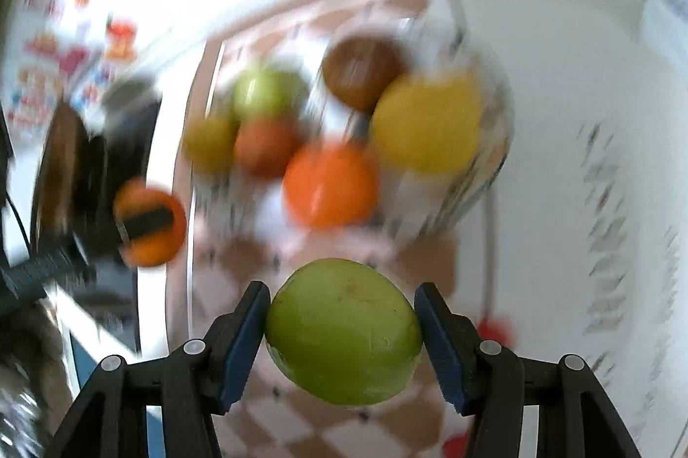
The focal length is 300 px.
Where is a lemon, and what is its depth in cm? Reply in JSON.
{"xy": [426, 121], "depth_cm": 13.6}
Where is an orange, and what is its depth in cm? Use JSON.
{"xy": [331, 183], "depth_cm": 16.1}
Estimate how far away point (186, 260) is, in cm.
29.3
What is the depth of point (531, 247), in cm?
16.2
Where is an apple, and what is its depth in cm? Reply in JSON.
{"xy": [342, 333], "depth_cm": 8.6}
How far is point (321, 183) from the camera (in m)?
0.163
